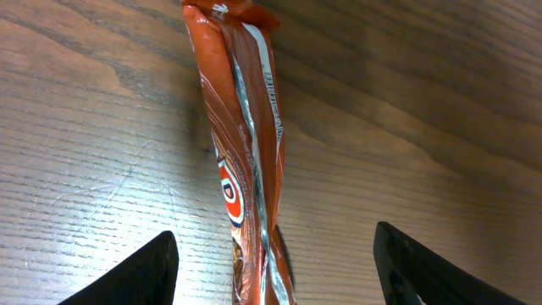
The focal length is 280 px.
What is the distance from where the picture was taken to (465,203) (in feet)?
0.598

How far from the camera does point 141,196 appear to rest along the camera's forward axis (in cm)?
13.8

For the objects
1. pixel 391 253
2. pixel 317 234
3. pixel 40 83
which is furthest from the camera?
pixel 317 234

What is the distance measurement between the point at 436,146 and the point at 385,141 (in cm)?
3.7

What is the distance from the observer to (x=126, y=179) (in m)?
0.135

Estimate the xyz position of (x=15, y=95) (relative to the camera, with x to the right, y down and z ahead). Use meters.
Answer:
(-0.112, -0.025, 0.120)

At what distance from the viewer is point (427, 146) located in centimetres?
17.0

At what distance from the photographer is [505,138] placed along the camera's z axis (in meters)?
0.182

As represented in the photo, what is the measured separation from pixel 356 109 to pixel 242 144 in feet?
0.268

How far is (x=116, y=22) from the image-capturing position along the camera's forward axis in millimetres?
125

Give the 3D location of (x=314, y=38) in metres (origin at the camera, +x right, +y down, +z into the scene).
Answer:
(0.024, -0.060, 0.145)

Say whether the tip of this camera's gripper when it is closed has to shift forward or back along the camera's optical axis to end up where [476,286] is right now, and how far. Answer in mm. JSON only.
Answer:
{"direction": "back", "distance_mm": 39}

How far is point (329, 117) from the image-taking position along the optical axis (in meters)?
0.153

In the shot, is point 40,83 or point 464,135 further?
point 464,135

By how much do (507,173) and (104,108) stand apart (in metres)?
0.251

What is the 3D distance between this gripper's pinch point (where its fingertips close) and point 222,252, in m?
0.065

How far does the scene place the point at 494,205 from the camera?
0.617 feet

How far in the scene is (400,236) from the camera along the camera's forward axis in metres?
0.080

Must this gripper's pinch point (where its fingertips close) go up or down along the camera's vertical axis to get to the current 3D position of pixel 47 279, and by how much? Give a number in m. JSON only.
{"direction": "down", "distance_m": 0.028}

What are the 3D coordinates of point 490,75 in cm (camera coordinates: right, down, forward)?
(14.1, -4.8, 17.3)

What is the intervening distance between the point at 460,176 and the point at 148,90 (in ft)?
0.638

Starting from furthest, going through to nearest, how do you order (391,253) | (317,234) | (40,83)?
(317,234) > (40,83) > (391,253)

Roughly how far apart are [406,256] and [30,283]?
0.168m

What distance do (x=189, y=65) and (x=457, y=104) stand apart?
0.162 meters

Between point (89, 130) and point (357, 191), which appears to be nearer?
point (89, 130)

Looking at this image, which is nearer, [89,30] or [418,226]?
[89,30]

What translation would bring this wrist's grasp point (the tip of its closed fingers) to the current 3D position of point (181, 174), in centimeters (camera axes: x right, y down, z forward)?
(-4.4, -2.3, 4.6)
